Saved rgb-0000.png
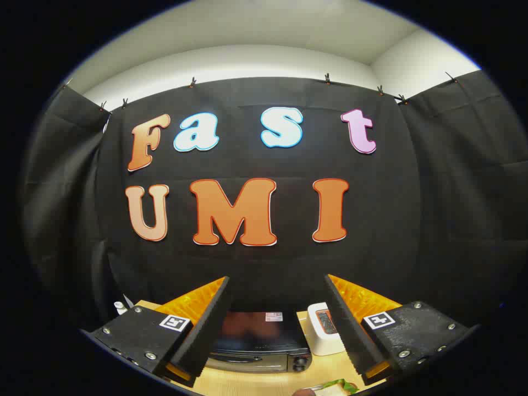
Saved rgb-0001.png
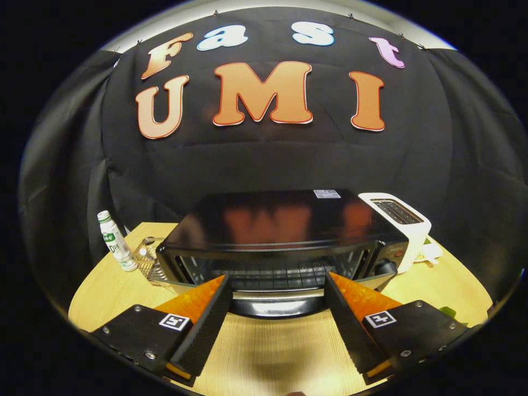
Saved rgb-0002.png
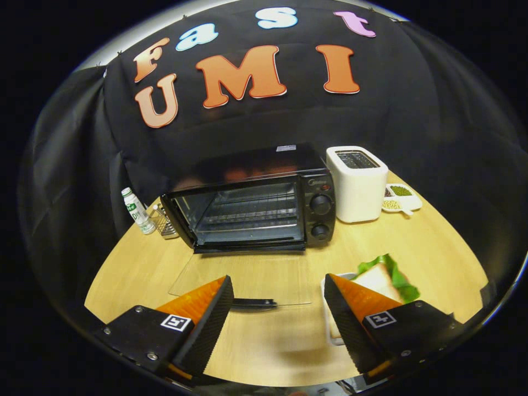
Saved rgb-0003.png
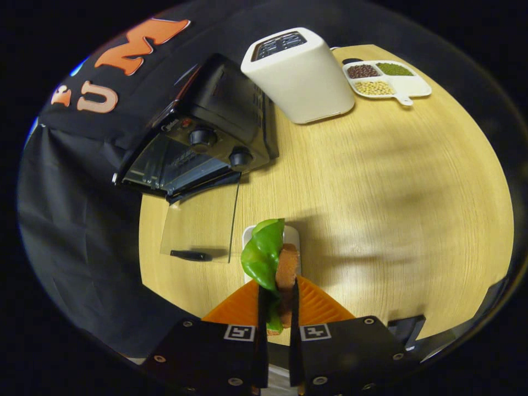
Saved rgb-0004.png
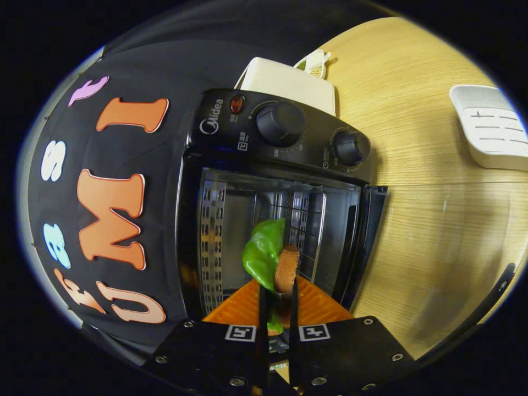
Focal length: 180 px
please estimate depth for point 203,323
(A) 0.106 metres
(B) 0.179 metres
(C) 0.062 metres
C

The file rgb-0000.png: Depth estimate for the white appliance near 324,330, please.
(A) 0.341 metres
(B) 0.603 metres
A

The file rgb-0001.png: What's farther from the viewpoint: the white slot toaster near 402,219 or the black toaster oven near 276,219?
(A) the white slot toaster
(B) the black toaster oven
A

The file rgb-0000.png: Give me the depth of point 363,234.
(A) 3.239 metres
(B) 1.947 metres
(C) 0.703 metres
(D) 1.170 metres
C

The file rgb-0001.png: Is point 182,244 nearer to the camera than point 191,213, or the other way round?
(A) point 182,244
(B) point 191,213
A

